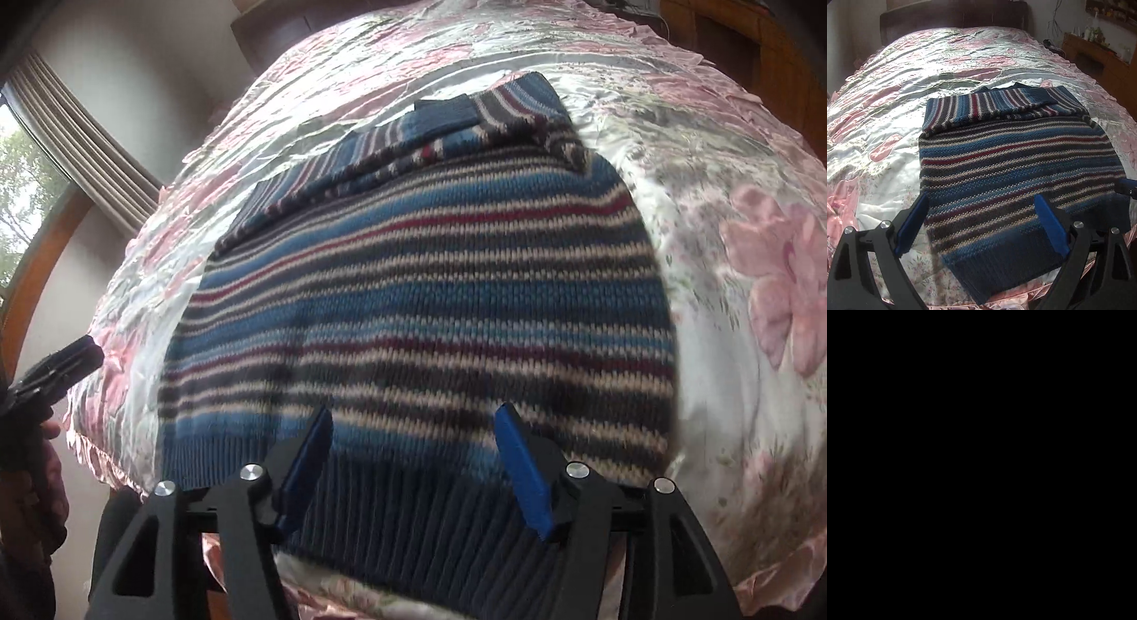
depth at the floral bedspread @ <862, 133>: 34.2 cm
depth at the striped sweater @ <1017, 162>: 28.1 cm
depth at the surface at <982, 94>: 43.9 cm
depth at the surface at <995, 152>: 29.9 cm
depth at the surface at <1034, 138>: 32.2 cm
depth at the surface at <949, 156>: 29.8 cm
